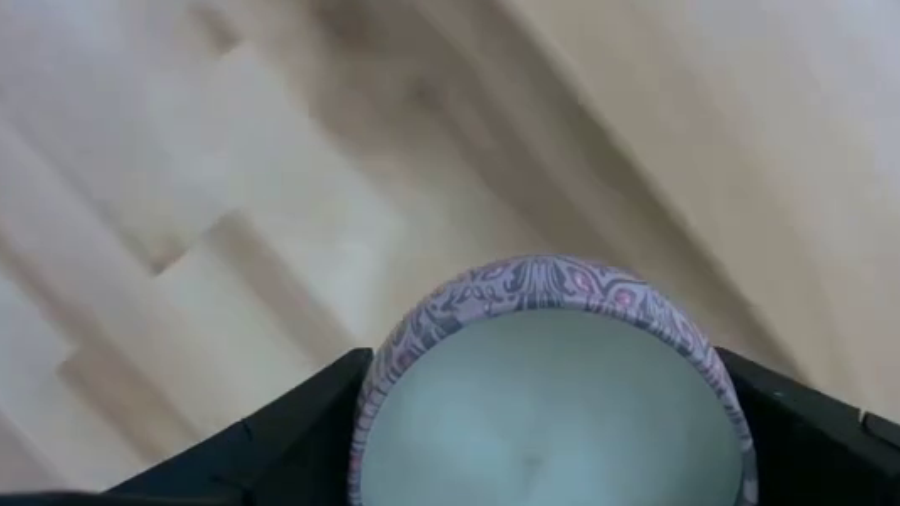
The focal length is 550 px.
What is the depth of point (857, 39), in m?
0.21
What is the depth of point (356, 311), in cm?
22.0
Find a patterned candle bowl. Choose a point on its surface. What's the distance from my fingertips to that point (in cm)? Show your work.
Where the fingertips would meet: at (547, 377), depth ≈ 10.9 cm
Patterned candle bowl: at (555, 456), depth ≈ 8.7 cm
Ahead = object depth - fingertip depth = 8.7 - 10.9 = -2.2 cm
Right of the fingertips ≈ -0.1 cm
Down from the fingertips ≈ 0.9 cm
Total distance = √(ahead² + right² + down²) = √((-2.2)² + (-0.1)² + 0.9²) = 2.4 cm
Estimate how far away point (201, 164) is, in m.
0.21
